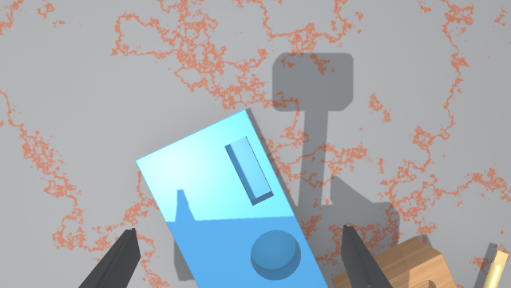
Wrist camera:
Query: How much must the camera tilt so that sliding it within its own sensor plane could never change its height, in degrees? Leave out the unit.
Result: 5
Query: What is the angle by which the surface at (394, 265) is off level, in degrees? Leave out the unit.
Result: 90
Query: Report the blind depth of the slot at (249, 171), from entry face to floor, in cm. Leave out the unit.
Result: 1.6
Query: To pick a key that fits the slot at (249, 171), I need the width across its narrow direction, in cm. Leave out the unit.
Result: 1.6
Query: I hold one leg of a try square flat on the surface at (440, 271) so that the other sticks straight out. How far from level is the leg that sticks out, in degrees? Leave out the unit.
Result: 90
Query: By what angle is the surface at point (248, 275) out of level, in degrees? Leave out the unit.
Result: 0
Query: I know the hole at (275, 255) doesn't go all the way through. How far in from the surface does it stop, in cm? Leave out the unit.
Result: 1.8
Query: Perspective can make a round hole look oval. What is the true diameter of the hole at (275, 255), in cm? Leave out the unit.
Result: 3.4
